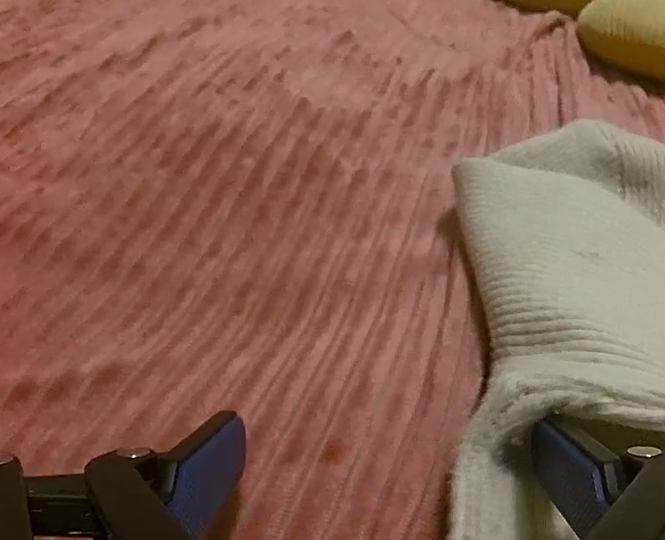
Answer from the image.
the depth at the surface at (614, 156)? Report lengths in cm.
24.5
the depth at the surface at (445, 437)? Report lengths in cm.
17.5
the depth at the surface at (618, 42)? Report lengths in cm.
37.0
